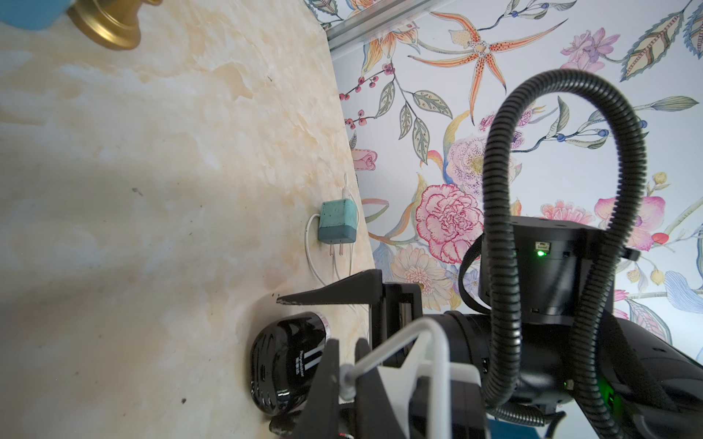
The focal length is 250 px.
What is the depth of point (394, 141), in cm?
53.0
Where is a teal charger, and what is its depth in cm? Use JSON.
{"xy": [338, 212], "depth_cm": 29.1}
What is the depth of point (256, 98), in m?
0.24
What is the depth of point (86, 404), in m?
0.10
